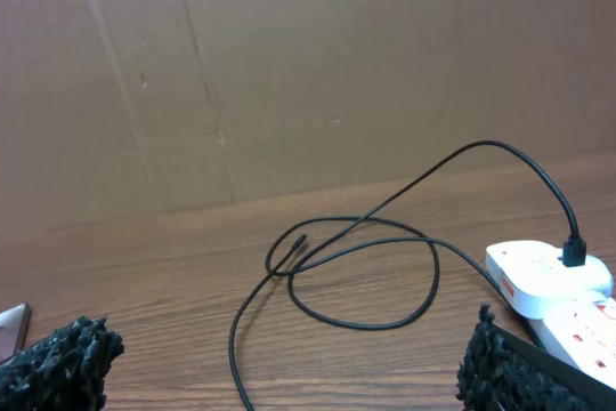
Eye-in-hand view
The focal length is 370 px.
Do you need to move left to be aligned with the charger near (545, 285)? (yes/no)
No

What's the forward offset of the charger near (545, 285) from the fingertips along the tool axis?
Roughly 15.6 centimeters

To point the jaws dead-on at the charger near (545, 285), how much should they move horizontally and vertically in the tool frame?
Right 19.1 centimeters, down 10.0 centimeters

